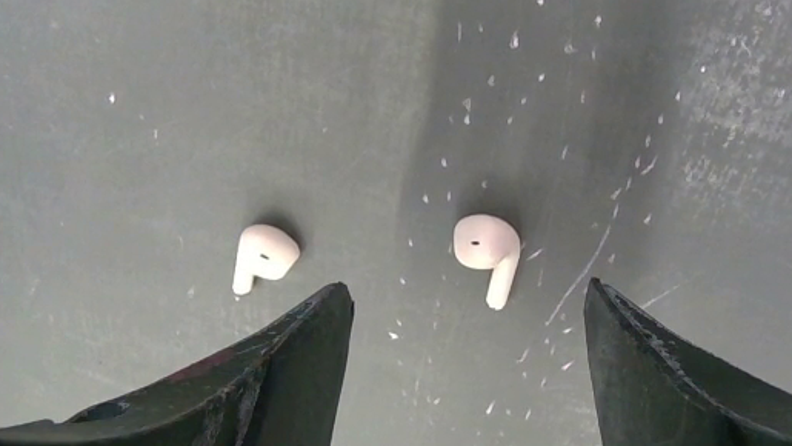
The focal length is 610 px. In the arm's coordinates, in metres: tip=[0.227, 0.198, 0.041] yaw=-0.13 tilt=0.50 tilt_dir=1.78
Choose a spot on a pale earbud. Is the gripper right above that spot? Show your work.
Pale earbud: pixel (485, 240)
Where the gripper would land: (480, 263)
Gap right in the picture ≈ 0.001 m
Gap up in the picture ≈ 0.006 m
Picture right, in the arm's axes = (cos(yaw), sin(yaw)) = (cos(-0.13), sin(-0.13)) = (0.992, -0.130)
Picture up, in the arm's axes = (-sin(yaw), cos(yaw)) = (0.130, 0.992)
Move = gap right × picture right + gap up × picture up = 0.001 × (0.992, -0.130) + 0.006 × (0.130, 0.992) = (0.002, 0.006) m
Goal = tip + move = (0.227, 0.198) + (0.002, 0.006) = (0.229, 0.204) m
Length of the move = √(0.002² + 0.006²) = 0.006 m
Lined up (within 0.02 m)? 0.006 < 0.02, so yes
